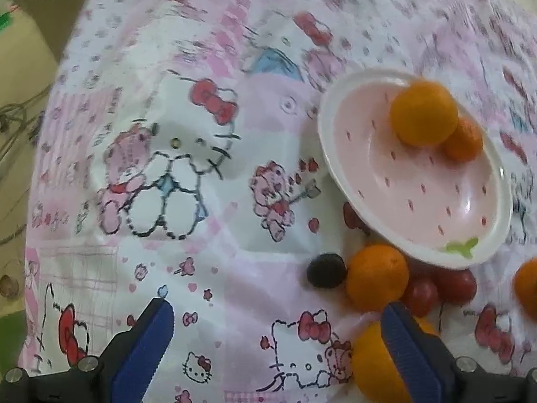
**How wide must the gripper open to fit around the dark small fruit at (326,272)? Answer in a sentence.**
The estimated width of the dark small fruit at (326,272) is 0.025 m.

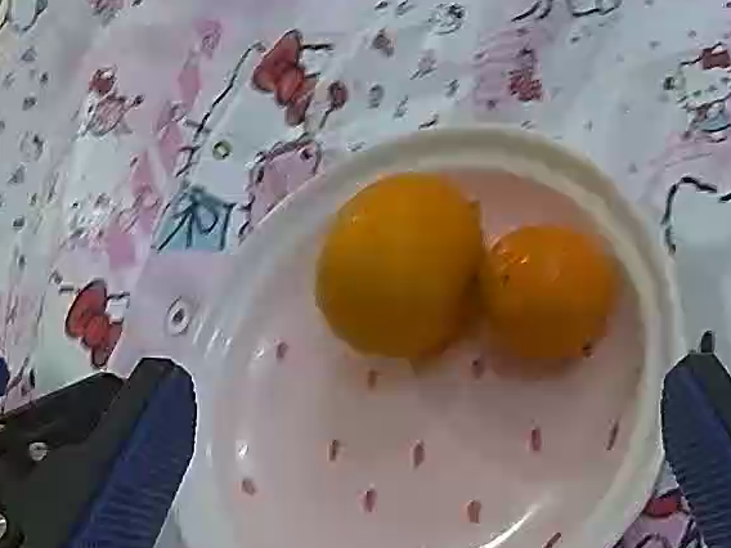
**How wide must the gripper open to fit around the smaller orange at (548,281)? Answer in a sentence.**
The estimated width of the smaller orange at (548,281) is 0.042 m.

